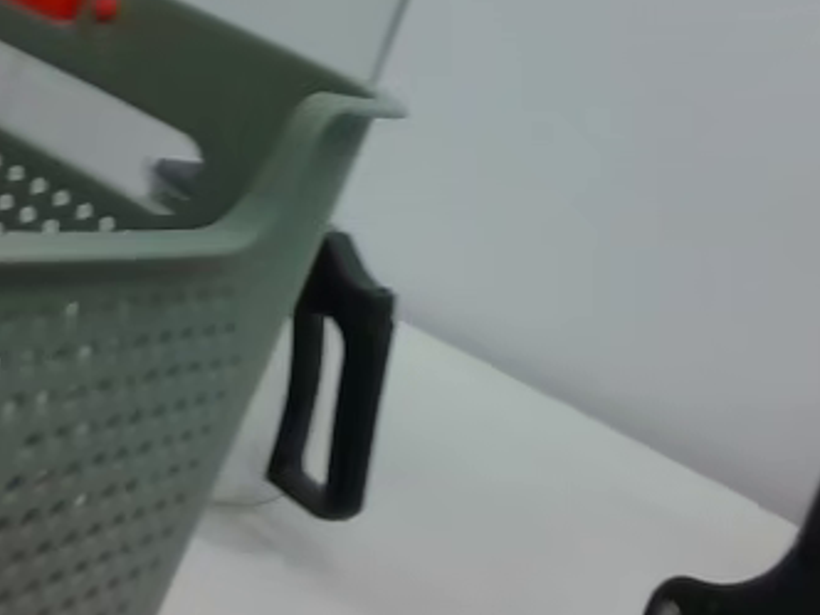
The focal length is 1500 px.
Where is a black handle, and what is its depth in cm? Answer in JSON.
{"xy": [342, 290], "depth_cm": 56.6}
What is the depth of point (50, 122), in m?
0.720
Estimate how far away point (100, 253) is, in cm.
29.4
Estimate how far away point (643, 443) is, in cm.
94.3
